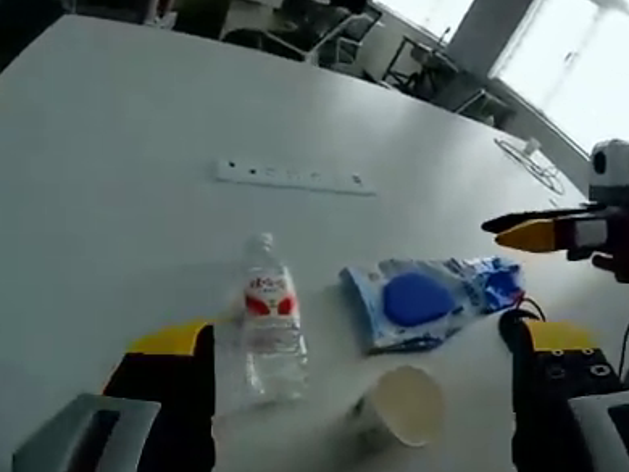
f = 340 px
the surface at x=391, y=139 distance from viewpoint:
81.4cm
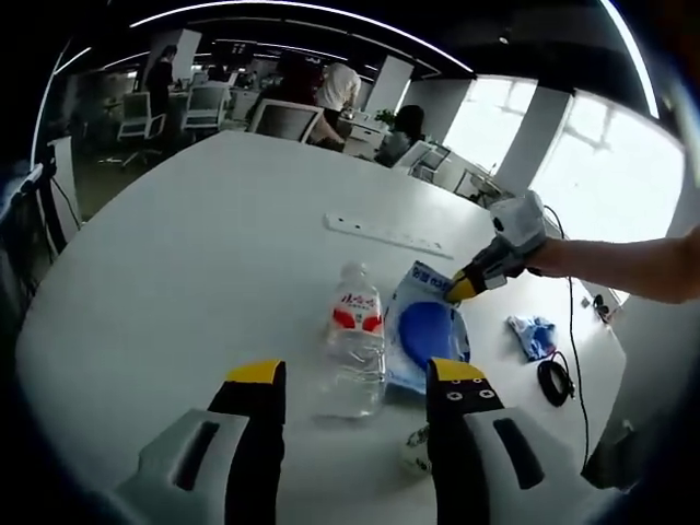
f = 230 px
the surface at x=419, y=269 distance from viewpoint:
33.0cm
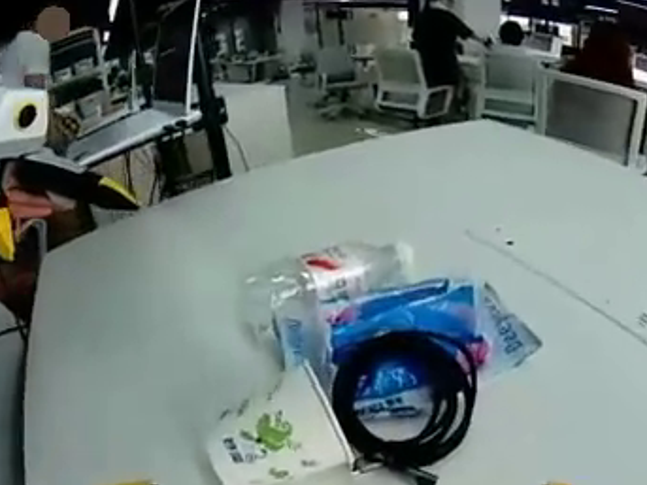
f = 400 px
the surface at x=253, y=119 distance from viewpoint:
212.1cm
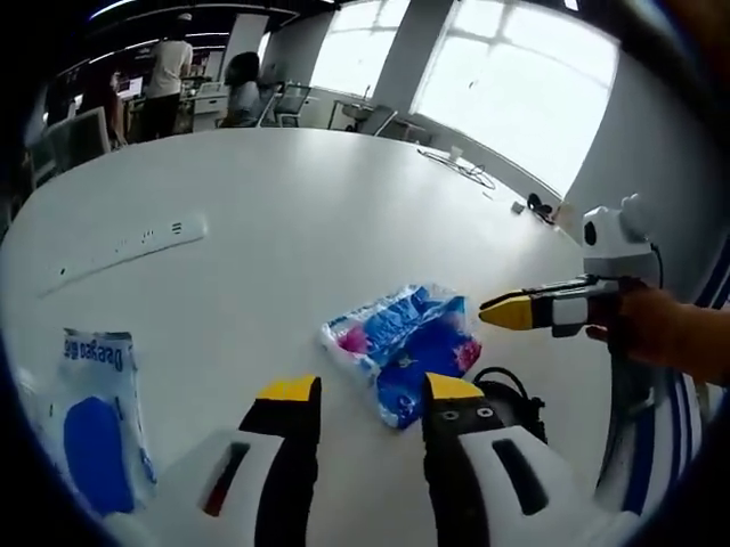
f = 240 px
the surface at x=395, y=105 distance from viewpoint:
222.1cm
